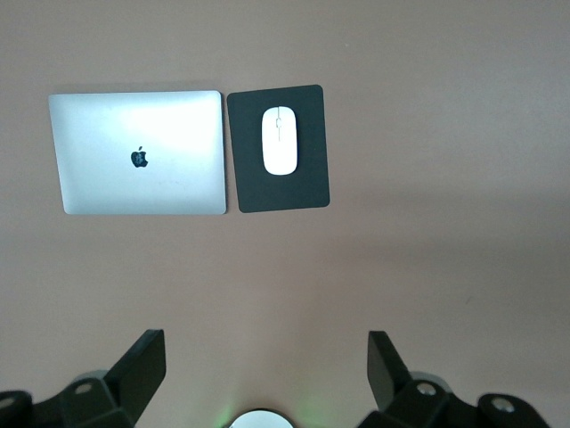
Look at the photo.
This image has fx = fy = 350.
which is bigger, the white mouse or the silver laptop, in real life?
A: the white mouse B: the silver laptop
B
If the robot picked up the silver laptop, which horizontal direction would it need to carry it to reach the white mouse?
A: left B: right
B
